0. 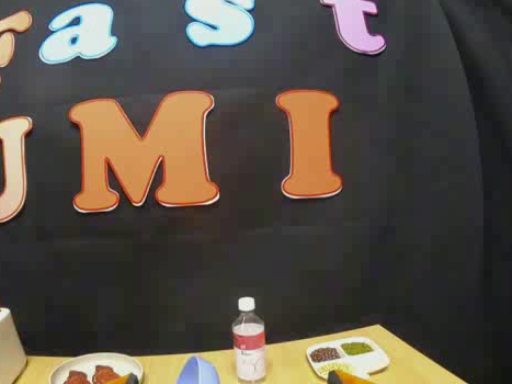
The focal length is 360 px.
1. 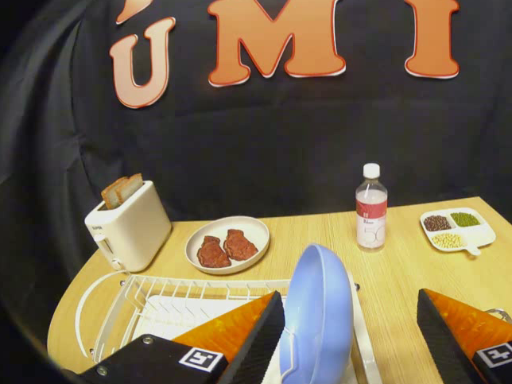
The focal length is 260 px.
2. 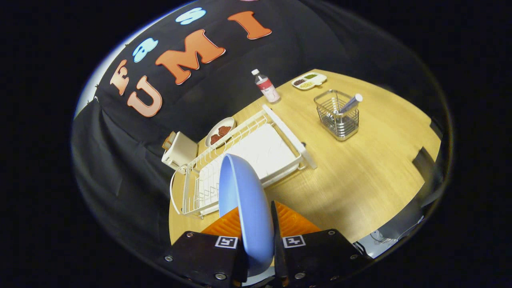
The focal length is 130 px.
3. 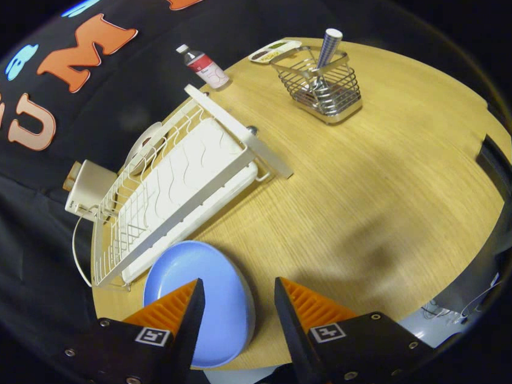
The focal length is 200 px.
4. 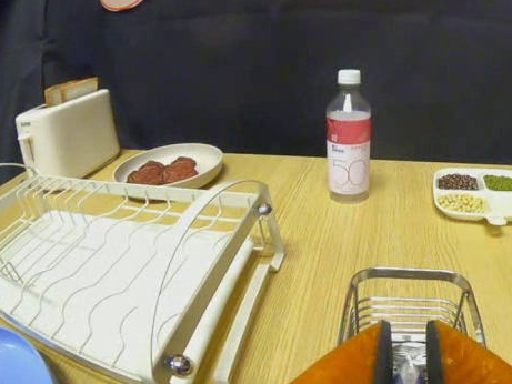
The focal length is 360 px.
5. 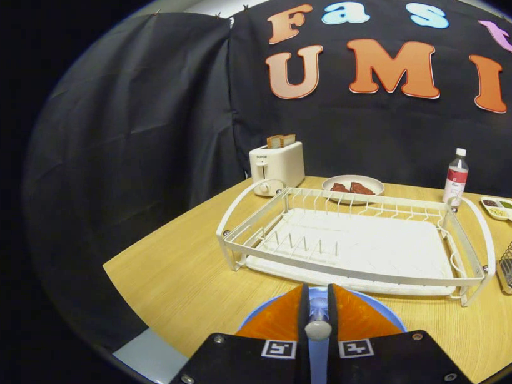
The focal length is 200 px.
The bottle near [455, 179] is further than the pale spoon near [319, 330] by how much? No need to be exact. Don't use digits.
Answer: ten inches
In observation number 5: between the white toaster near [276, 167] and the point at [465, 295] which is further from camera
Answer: the white toaster near [276, 167]
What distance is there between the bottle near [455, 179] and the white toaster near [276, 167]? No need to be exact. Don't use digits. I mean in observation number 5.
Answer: nineteen inches
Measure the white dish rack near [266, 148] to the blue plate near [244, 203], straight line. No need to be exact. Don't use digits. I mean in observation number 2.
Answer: twelve inches
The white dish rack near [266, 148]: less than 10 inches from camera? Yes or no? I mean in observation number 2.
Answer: no
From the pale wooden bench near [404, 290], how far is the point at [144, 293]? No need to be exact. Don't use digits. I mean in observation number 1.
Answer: nineteen inches
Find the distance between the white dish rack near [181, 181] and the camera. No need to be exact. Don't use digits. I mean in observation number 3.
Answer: fourteen inches
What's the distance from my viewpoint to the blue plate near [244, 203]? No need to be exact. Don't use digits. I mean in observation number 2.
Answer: four inches
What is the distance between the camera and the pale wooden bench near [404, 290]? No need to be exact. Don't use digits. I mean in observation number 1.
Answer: thirteen inches
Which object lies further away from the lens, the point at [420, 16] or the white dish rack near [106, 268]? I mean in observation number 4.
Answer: the point at [420, 16]
